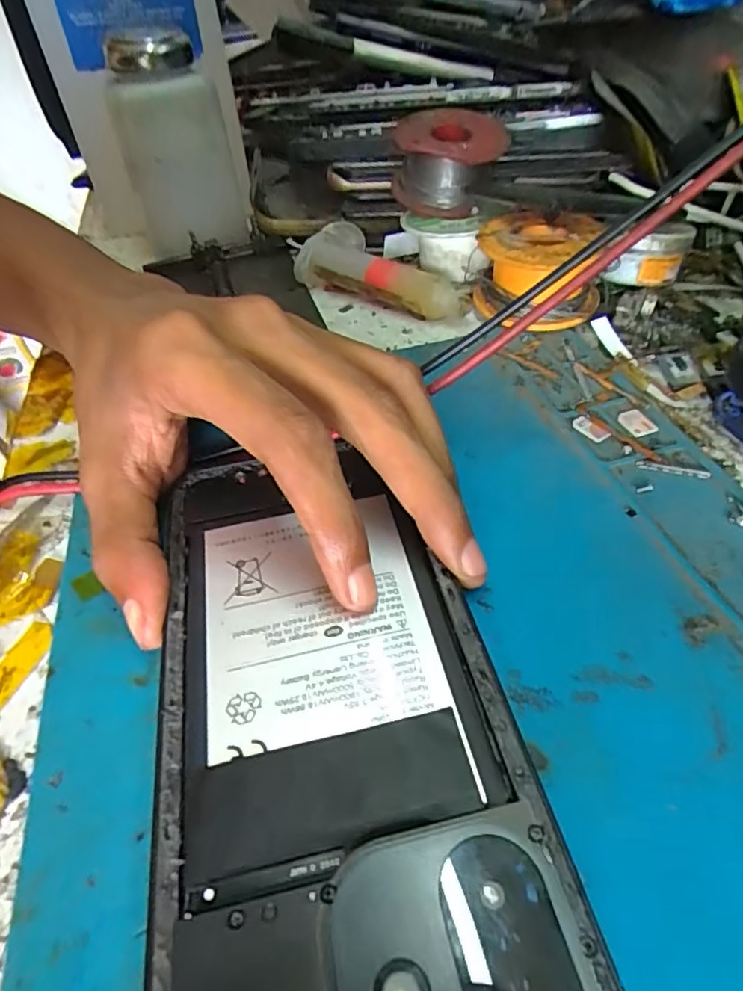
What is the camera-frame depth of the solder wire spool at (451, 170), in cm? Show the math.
Opposite edges: (393, 141), (510, 141)
True size parallel to the image plane ≈ 5.6 cm
Size in pixels = 510 - 393 = 117 px
Focal length ≈ 580 px
Distance = focal length * true size / size in pixels = 580 * 5.6 / 117 = 27.8 cm
